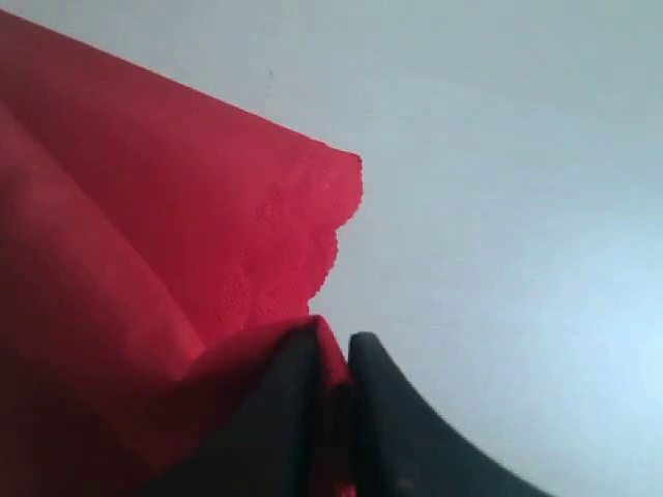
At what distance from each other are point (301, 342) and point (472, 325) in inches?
6.20

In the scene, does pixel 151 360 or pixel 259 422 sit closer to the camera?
pixel 259 422

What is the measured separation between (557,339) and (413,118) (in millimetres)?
133

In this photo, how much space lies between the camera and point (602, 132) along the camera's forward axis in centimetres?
27.8

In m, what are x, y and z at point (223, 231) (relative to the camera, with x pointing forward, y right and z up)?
(0.194, -0.040, -0.001)

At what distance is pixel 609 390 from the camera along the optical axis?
0.876 ft

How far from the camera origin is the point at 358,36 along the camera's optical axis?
23.9 cm

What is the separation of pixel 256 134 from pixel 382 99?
0.07 metres

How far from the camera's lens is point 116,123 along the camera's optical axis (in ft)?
0.61

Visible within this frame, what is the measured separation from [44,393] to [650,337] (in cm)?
28.8

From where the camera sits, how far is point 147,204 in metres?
0.19

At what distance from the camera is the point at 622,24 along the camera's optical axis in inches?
11.30

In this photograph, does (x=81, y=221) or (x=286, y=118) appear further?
(x=286, y=118)

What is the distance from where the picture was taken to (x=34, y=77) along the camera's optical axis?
18.2cm

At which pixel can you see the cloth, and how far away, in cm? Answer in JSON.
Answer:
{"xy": [155, 228], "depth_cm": 18.9}

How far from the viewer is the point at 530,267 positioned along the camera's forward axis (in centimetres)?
25.8

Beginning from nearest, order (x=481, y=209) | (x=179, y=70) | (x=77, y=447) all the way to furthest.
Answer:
1. (x=77, y=447)
2. (x=179, y=70)
3. (x=481, y=209)

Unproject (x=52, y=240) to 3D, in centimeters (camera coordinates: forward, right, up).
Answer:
(17.6, -9.4, -0.4)
